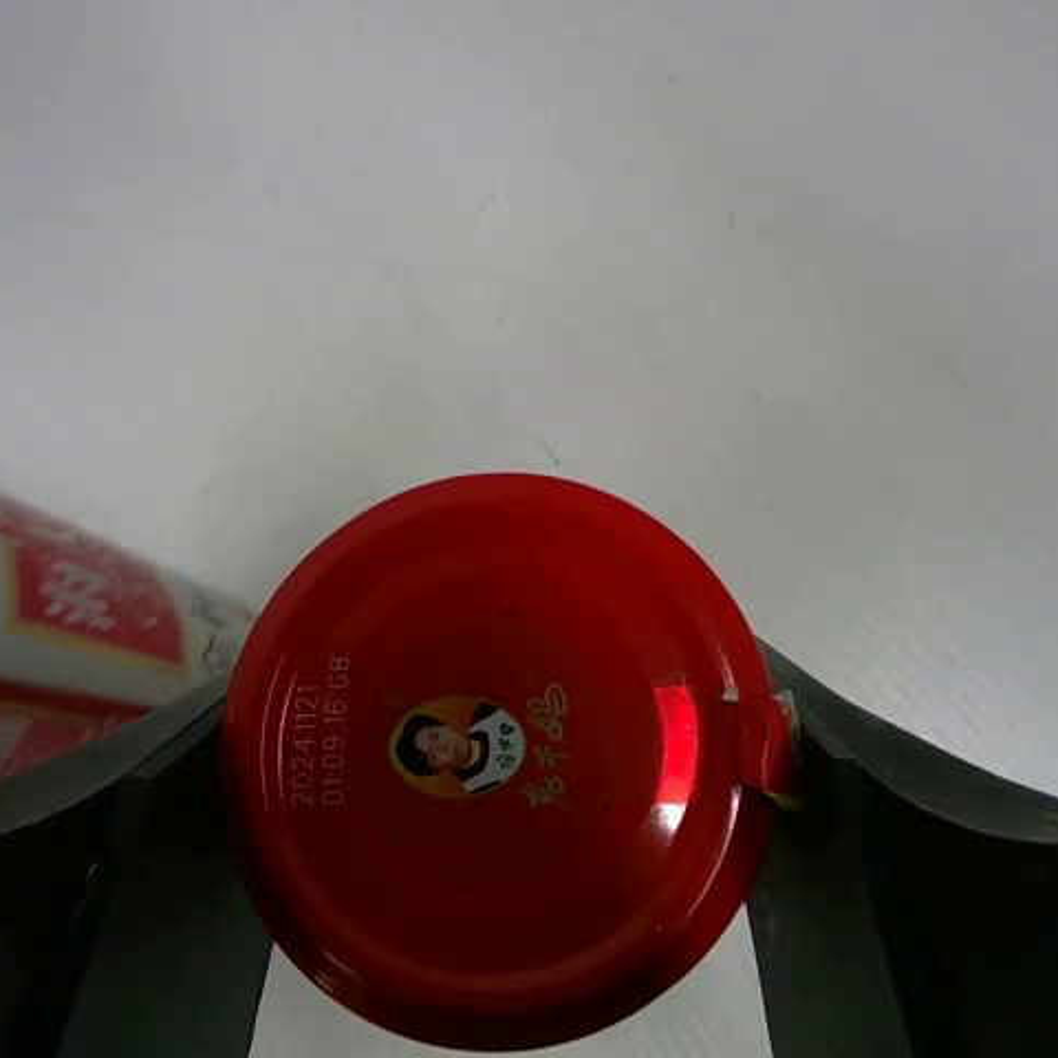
### Jaw opening for the red-lidded jar at (512, 732)?
roughly 6.4 centimetres

